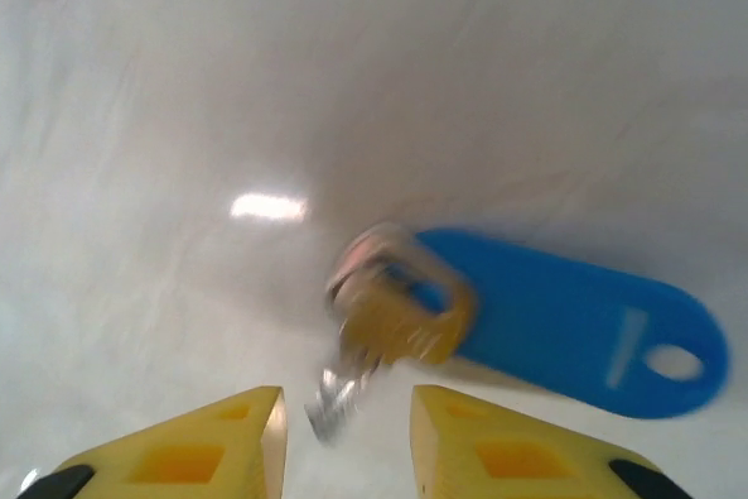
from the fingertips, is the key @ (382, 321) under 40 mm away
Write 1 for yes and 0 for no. 1
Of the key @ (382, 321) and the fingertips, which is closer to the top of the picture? the key @ (382, 321)
